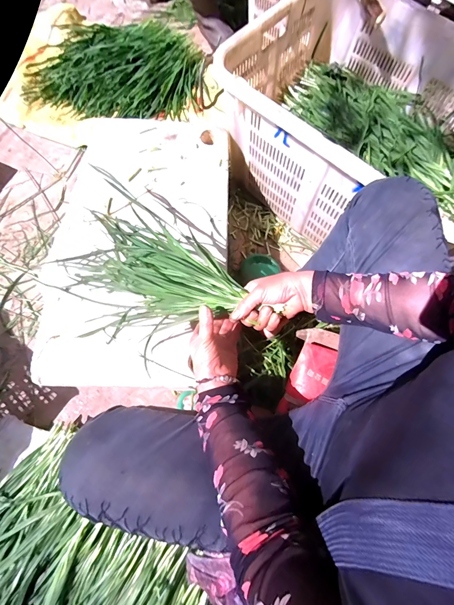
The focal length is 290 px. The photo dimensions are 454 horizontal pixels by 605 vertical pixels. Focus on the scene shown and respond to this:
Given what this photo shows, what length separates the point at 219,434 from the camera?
36.0 cm

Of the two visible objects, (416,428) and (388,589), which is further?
(416,428)

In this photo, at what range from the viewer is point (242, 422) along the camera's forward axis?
36.4cm

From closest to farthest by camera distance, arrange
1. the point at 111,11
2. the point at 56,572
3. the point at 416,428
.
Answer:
the point at 416,428
the point at 56,572
the point at 111,11

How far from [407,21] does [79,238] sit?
0.90 meters

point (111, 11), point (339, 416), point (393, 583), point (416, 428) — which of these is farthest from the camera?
point (111, 11)

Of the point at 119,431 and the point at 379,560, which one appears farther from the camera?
the point at 119,431

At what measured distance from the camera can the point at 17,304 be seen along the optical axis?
80.5 cm

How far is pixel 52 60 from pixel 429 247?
1.34 metres

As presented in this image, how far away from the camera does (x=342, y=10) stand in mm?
740

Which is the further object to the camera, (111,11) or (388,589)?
(111,11)

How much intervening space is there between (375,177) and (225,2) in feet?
3.60

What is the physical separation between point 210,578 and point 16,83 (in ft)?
4.79

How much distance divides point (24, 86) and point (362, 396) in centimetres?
137.4

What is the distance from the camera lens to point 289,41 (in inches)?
29.39

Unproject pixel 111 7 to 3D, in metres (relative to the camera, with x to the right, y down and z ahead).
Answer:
(-0.460, -1.172, 1.149)

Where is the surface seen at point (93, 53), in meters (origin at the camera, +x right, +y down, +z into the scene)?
(-0.451, -0.838, 0.969)

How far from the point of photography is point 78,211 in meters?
0.64

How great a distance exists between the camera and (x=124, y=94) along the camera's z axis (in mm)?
967

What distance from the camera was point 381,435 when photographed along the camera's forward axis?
233mm

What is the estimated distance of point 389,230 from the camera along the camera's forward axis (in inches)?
16.88

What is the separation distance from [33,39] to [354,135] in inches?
49.97

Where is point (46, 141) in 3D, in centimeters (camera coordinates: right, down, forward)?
(-61.9, -55.2, 98.2)
